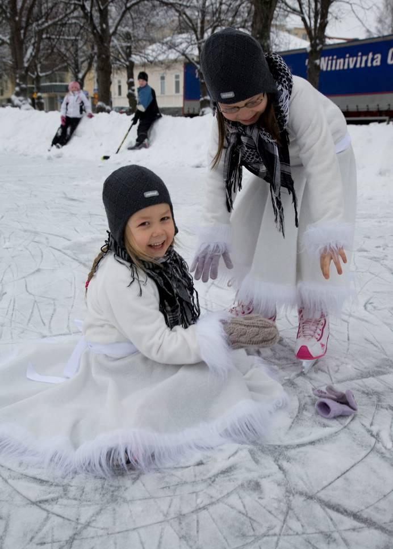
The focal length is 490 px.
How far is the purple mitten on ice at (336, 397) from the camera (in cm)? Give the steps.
Edges: (314, 391), (356, 406)
Actual size ≈ 16.6 cm
Size in the image = √((356 − 314)² + (406 − 391)²) = 45 px
Depth = focal length × actual size ÷ size in the image = 490 × 16.6 ÷ 45 = 180.8 cm
